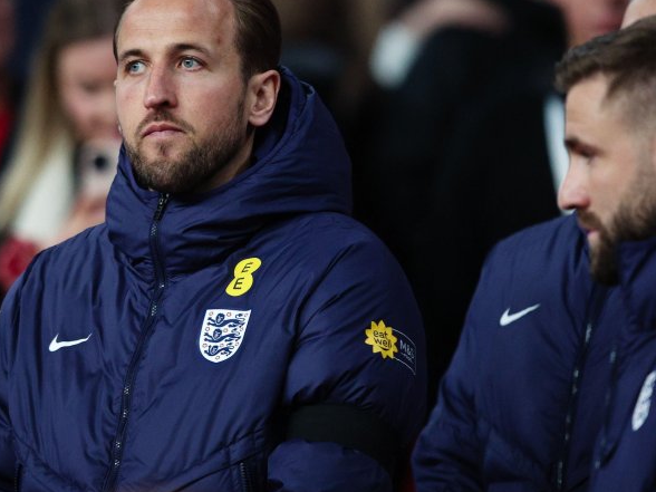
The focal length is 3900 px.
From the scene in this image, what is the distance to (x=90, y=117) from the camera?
1255cm

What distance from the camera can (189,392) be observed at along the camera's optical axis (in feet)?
27.9

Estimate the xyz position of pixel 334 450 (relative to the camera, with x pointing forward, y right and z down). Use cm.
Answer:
(823, 1, 43)

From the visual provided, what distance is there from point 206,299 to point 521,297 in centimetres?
102

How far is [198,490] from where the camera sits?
8290 millimetres

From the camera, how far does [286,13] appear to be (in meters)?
16.5

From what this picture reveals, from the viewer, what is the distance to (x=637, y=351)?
8276 millimetres

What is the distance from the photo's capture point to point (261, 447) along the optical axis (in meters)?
8.35

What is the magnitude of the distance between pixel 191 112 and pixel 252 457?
1132mm

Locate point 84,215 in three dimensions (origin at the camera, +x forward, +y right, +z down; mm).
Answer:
(11667, -730, -90)

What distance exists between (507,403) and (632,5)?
126cm

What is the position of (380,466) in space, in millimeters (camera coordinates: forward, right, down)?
(8384, 114, 474)

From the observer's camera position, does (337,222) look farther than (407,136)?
No

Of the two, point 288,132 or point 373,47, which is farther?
point 373,47

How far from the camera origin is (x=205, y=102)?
30.0 ft

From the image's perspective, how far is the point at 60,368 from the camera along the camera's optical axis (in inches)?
351

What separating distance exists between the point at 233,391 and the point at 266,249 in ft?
1.89

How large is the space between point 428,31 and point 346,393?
6684 mm

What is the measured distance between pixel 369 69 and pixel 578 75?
6182mm

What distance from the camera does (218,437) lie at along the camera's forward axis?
8360 millimetres

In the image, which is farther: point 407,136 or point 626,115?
point 407,136
